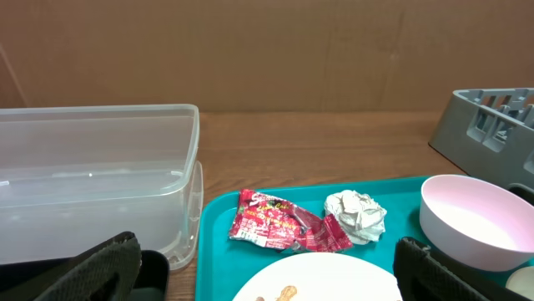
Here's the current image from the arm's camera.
Give the end-effector-frame move to the teal tray near [232, 259], all three parts.
3.7 cm left, 15.3 cm down, 13.3 cm forward.

What's the depth to the red snack wrapper near [273, 224]?
~30.5 cm.

The bowl near [476, 216] — how far ahead of the fingertips along the approach axis?
~18.6 cm.

